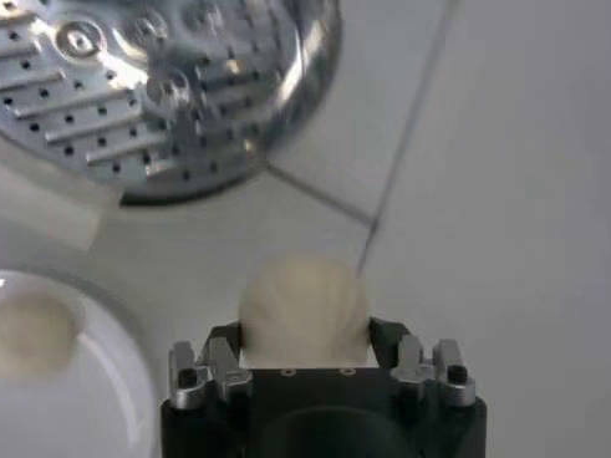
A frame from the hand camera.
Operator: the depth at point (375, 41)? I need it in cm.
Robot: 59 centimetres
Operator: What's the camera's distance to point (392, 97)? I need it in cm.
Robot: 59 centimetres
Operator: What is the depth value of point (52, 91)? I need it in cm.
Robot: 30 centimetres
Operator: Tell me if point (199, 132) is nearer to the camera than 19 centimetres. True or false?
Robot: false
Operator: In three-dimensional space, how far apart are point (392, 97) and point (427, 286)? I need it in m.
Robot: 0.27 metres
